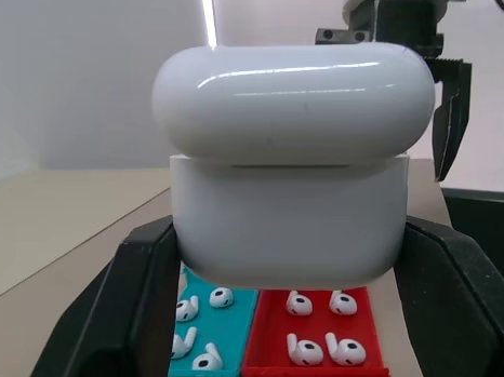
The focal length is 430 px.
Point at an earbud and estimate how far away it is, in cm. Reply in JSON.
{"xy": [347, 353], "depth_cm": 23.3}
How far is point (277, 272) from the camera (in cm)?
8.9
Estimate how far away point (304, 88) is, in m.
0.070
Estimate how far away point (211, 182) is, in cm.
8.4
